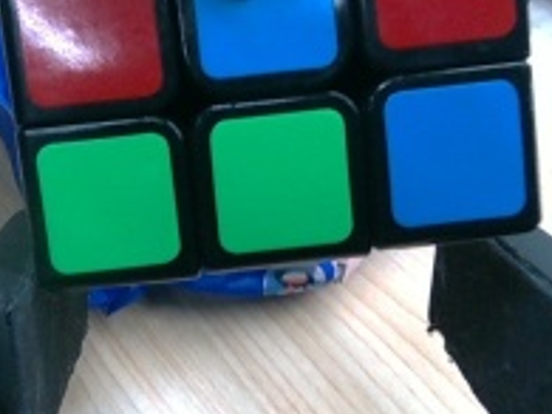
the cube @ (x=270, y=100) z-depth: 2.6 inches
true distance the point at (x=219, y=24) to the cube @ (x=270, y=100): 0.4 inches
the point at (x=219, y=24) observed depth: 2.5 inches
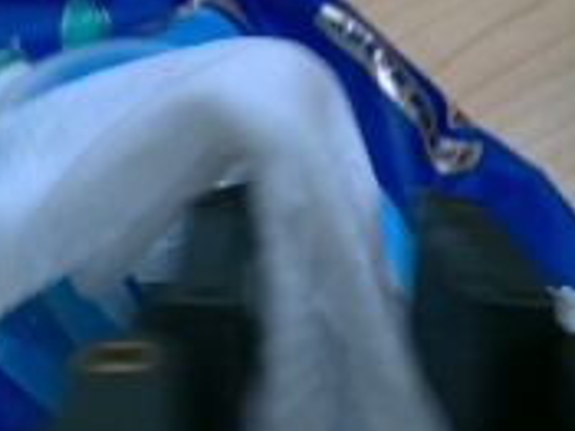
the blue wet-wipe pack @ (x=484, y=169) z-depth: 6.5 inches
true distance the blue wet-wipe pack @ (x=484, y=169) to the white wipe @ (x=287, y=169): 3.1 inches
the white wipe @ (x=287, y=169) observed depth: 3.9 inches
